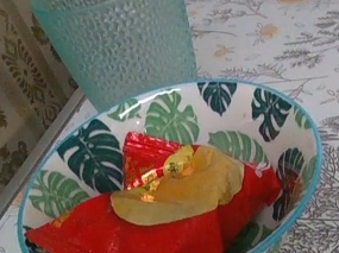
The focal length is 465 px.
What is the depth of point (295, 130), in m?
0.192
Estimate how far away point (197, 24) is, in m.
0.402
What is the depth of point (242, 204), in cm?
18.5
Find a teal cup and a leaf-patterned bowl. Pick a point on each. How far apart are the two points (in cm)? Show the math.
Teal cup: pixel (118, 21), depth ≈ 21.4 cm
Leaf-patterned bowl: pixel (300, 188), depth ≈ 16.9 cm
Gap in the image plane ≈ 11.0 cm
Depth gap = 21.4 − 16.9 = 4.5 cm
Straight-line distance = √(gap in the image plane² + depth gap²) = √(11.0² + 4.5²) = 11.9 cm
